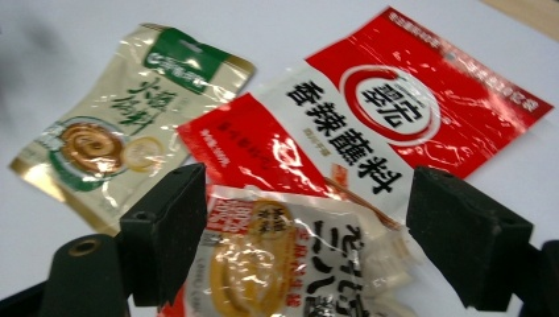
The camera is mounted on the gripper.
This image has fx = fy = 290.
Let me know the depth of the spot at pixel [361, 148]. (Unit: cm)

~20.8cm.

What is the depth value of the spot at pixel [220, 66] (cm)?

~25.4cm.

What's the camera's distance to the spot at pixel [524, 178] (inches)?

~7.8in.

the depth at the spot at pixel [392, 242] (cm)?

~16.7cm.

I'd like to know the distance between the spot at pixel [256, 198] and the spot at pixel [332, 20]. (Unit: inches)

~7.8in.

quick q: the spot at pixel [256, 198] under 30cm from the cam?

Yes.

